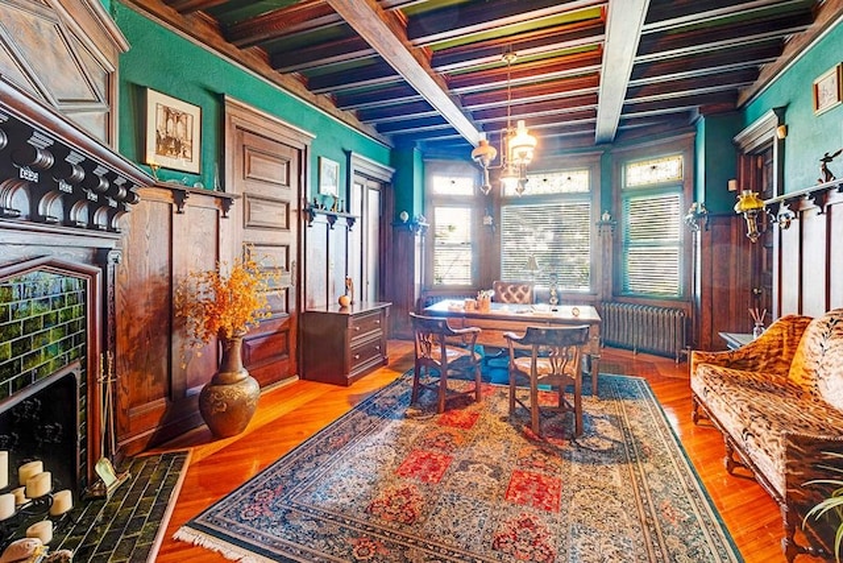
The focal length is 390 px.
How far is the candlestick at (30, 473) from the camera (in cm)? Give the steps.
Opposite edges: (18, 480), (42, 462)
Physical size ≈ 14.6 cm
Size in the image = √((42 - 18)² + (480 - 462)²) = 30 px
Depth = focal length × physical size / size in the image = 390 × 14.6 / 30 = 189.8 cm
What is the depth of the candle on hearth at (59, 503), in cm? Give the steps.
Opposite edges: (61, 490), (61, 515)
Physical size ≈ 12.2 cm
Size in the image = 515 - 490 = 25 px
Depth = focal length × physical size / size in the image = 390 × 12.2 / 25 = 190.3 cm
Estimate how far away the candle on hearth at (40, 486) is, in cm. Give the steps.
Opposite edges: (38, 473), (38, 497)
Physical size ≈ 11.5 cm
Size in the image = 497 - 473 = 24 px
Depth = focal length × physical size / size in the image = 390 × 11.5 / 24 = 186.9 cm
